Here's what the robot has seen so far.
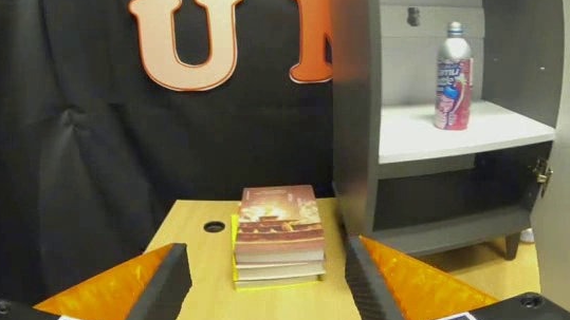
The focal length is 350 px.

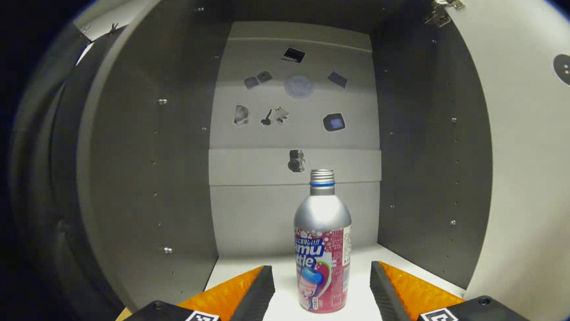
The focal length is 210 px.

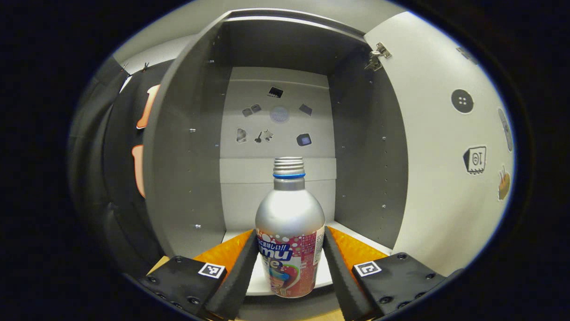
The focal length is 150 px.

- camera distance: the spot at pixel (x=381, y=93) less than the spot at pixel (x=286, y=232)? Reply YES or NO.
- NO
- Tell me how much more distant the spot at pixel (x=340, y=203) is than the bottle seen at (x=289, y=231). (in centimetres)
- 33.7 cm
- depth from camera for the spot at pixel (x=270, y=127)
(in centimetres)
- 45.8 cm
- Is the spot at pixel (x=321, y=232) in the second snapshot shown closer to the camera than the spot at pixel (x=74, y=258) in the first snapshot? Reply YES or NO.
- YES
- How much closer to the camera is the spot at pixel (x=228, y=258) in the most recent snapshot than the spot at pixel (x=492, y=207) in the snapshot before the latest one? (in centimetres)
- 6.3 cm
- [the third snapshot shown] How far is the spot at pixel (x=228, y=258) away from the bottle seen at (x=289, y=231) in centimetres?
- 5.4 cm
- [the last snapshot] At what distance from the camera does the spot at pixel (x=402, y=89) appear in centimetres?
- 18.5 cm
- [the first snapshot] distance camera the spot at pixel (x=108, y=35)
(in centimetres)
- 85.9 cm
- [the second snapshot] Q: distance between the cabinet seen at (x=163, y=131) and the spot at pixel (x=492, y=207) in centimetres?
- 39.1 cm
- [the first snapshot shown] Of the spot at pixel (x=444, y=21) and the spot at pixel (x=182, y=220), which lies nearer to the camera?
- The spot at pixel (x=444, y=21)
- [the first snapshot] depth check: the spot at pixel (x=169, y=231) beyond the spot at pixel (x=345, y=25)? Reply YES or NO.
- YES
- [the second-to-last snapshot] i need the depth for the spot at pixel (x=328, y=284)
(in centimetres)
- 19.0 cm
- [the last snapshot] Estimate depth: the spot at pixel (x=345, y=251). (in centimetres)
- 8.6 cm
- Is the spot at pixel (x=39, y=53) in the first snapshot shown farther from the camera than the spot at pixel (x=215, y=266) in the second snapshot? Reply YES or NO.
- YES
